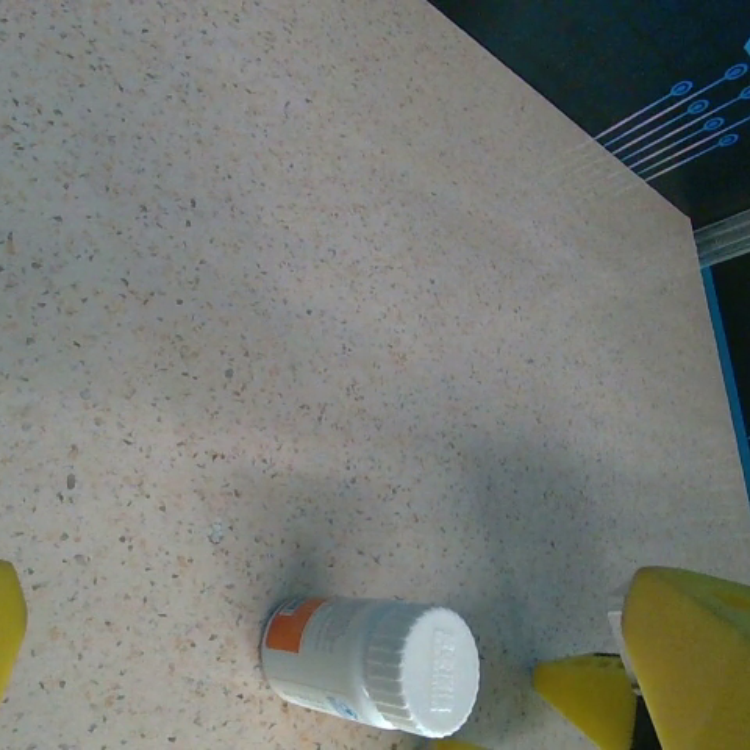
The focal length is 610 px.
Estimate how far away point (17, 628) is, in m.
0.093
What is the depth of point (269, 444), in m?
0.285
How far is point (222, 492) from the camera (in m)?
0.263
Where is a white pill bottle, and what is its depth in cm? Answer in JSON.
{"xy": [377, 663], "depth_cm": 20.3}
